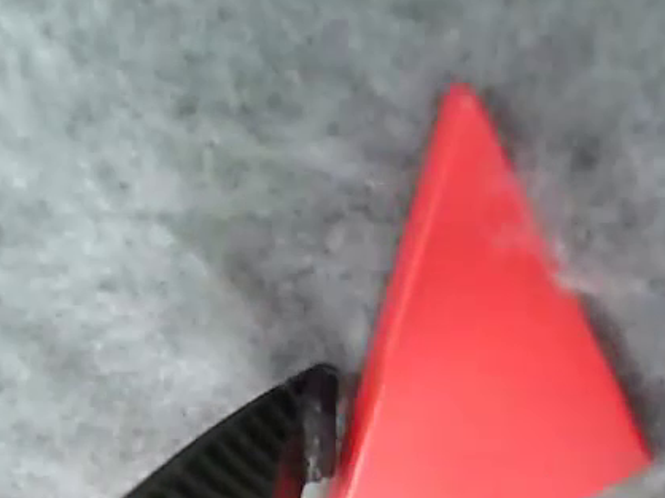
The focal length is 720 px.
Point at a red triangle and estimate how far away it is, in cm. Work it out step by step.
Pixel: (492, 424)
Edge pixels: (366, 363), (641, 442)
Span in the image = sqrt((641 - 366)^2 + (442 - 363)^2) = 286 px
Real span: about 4.5 cm
Distance from the camera = focal length * real span / span in the image = 720 * 4.5 / 286 = 11.3 cm
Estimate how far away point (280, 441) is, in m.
0.103
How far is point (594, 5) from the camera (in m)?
0.085
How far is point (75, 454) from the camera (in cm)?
12.6
